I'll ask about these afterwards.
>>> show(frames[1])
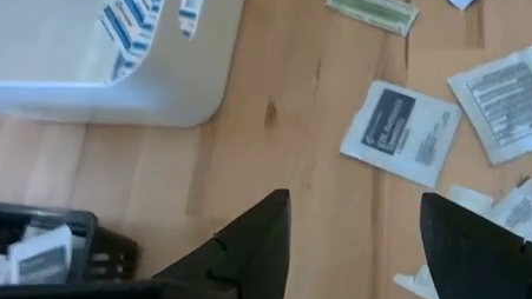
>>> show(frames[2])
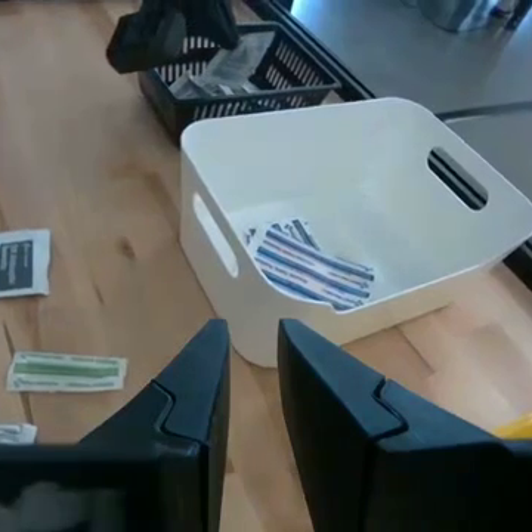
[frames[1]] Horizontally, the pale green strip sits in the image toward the right.
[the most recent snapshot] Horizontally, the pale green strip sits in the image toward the left.
